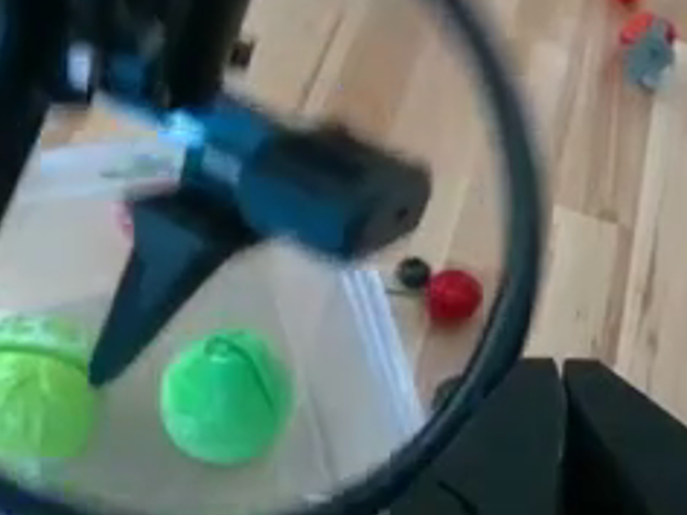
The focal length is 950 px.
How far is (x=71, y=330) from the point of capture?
0.389 meters

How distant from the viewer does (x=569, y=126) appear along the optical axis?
0.501 m

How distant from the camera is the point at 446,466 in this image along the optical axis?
0.075 m

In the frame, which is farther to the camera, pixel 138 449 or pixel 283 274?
pixel 283 274

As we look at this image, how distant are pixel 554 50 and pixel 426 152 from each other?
0.112 m

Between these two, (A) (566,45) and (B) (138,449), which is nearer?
(B) (138,449)

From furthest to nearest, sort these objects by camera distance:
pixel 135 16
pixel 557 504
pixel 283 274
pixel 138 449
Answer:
pixel 283 274, pixel 138 449, pixel 135 16, pixel 557 504

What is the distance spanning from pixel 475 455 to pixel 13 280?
14.53 inches

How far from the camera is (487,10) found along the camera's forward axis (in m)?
0.534

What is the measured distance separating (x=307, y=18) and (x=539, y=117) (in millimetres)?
136

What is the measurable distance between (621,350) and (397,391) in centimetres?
11.3

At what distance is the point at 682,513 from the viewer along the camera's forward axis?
6.5cm

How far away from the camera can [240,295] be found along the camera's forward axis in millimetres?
426

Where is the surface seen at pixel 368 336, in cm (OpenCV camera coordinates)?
(1.2, 3.5, 41.9)

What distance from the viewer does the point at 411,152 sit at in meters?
0.481

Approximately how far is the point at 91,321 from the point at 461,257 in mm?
167

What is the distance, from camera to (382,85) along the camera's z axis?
1.636 ft

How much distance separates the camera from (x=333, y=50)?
505 mm

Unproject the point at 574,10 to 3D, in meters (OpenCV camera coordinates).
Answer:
(0.138, -0.148, 0.548)

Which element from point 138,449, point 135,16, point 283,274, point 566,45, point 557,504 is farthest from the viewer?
point 566,45

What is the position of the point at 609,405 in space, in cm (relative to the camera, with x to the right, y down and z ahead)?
(2.5, 1.4, 8.7)

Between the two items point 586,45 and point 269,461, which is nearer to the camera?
point 269,461

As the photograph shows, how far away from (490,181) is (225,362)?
0.588 ft
